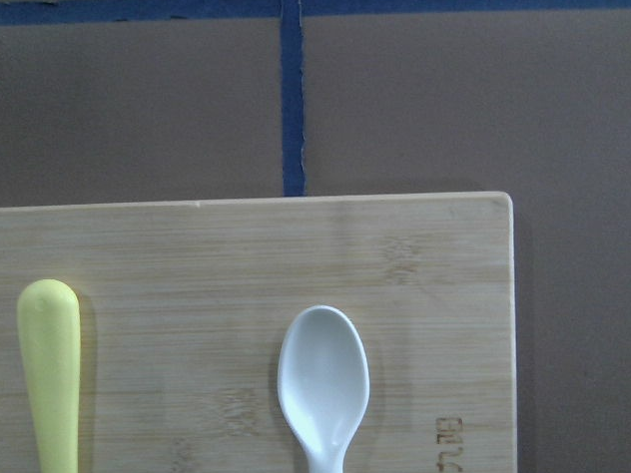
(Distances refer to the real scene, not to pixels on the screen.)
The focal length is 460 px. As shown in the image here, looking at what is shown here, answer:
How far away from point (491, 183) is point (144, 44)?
0.501 ft

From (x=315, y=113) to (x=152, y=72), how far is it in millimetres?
69

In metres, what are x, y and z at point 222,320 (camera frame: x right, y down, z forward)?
(-0.036, 0.033, 0.180)

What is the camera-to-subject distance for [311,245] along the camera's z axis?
0.179m

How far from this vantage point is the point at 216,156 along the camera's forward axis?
191mm

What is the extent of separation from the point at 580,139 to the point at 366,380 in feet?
0.424

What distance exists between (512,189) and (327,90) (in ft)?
0.279

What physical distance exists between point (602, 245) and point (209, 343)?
162 millimetres

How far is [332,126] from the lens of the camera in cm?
19.0

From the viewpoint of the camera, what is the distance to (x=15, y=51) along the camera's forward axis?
0.624 feet

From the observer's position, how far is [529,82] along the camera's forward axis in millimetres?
188

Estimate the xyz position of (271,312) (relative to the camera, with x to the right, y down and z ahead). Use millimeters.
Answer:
(-17, 30, 180)

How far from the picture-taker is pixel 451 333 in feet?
0.586

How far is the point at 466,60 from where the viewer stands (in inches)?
7.43

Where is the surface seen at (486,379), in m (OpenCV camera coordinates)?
(0.066, 0.055, 0.179)

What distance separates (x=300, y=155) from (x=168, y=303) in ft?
0.259

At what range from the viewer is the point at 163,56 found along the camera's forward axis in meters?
0.191

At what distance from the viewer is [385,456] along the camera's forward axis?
18.0 centimetres
